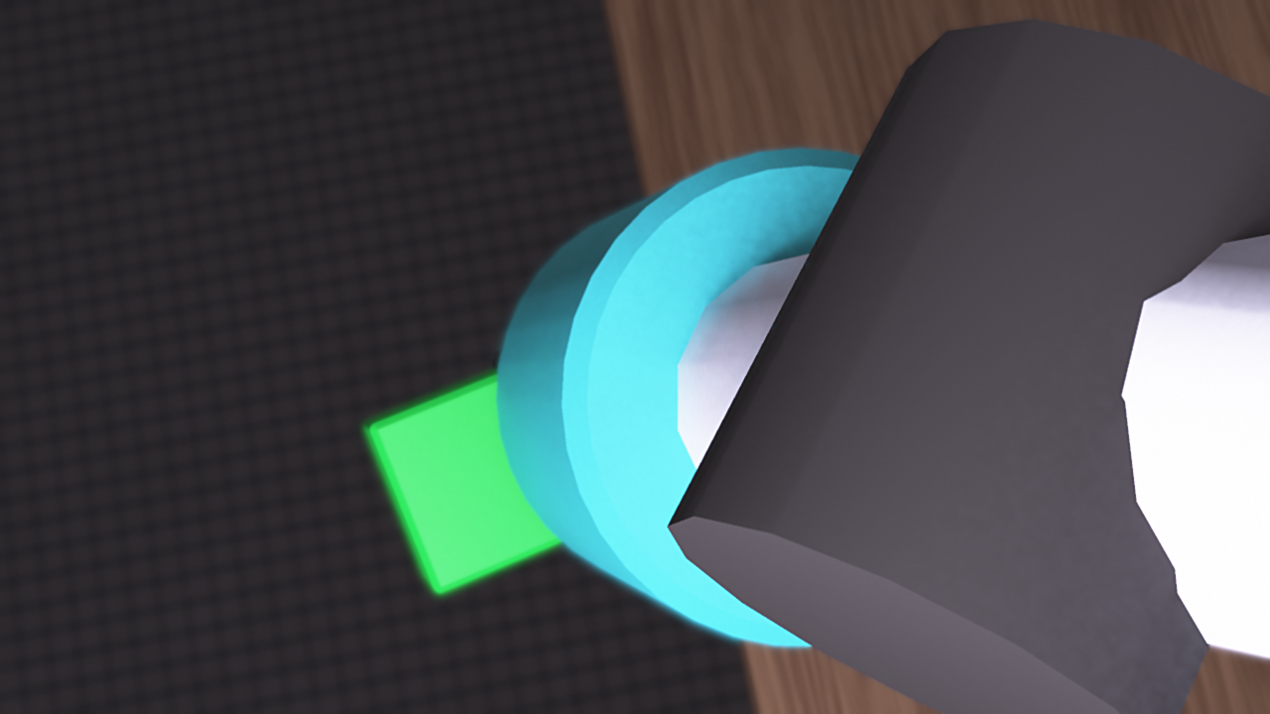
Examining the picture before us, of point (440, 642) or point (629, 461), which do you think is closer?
point (629, 461)

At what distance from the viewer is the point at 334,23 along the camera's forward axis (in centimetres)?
149.3

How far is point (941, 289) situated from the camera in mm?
162

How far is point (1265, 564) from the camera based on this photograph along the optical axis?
15.1 centimetres

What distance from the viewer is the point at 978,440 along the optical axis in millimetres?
154

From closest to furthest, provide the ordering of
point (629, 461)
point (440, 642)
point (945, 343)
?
1. point (945, 343)
2. point (629, 461)
3. point (440, 642)

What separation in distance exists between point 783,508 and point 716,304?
8.6 centimetres

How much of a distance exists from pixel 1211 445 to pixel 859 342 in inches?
1.28

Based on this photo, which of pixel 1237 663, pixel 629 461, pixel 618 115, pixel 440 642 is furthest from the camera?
pixel 618 115

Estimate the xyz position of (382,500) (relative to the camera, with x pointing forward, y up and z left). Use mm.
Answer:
(1374, -112, 197)

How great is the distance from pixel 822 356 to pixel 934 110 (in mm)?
29

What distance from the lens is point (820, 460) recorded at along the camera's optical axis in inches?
6.25

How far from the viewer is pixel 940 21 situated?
0.690 m

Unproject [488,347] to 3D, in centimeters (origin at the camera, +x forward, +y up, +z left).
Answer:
(141.0, 0.8, 11.7)

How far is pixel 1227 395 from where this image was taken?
0.151 meters

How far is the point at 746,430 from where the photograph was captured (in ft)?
0.553

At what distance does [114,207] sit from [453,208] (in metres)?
0.279

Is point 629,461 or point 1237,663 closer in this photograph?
point 629,461

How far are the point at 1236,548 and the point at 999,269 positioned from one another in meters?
0.032

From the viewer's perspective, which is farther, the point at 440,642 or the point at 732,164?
the point at 440,642

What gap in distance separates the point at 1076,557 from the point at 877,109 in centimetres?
54.2

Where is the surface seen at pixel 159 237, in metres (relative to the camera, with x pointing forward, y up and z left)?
(1.438, 0.098, 0.389)

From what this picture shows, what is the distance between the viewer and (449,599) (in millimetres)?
1352
